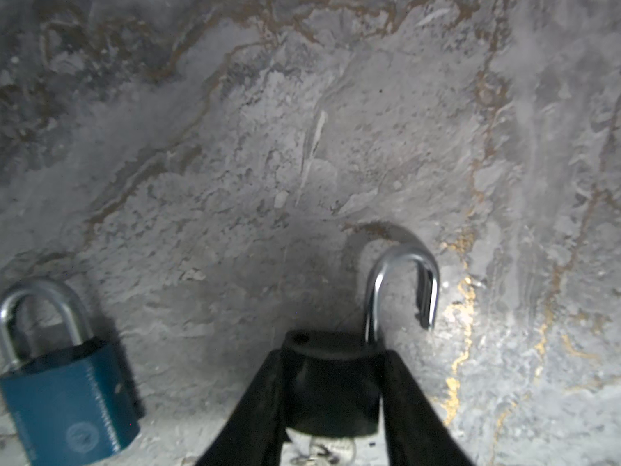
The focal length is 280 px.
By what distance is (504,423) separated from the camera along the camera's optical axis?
3.86 inches

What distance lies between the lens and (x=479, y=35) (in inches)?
3.02

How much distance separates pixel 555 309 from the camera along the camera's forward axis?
8.8 centimetres

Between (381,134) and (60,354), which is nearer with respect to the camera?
(381,134)

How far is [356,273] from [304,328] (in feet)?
0.088

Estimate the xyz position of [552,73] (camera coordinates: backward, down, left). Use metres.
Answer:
(-0.076, -0.046, -0.075)

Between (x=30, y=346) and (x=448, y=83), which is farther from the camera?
(x=30, y=346)

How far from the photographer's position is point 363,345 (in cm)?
9.2

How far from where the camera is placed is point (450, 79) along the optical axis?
0.080m

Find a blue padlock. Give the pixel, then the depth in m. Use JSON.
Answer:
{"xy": [71, 407], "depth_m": 0.103}

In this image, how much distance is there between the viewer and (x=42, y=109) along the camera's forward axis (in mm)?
100

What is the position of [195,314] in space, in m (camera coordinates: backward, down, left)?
(-0.106, 0.027, 0.041)

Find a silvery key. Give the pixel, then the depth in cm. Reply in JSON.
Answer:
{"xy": [322, 451], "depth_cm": 11.0}

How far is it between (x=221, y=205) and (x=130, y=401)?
7.7cm

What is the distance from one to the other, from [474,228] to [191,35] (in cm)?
10.9

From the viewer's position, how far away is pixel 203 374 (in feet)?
0.362

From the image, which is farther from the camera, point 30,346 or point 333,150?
point 30,346

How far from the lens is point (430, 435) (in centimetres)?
6.1

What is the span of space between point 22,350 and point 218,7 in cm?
13.1

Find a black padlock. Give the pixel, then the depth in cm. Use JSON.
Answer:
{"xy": [331, 390], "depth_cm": 8.5}
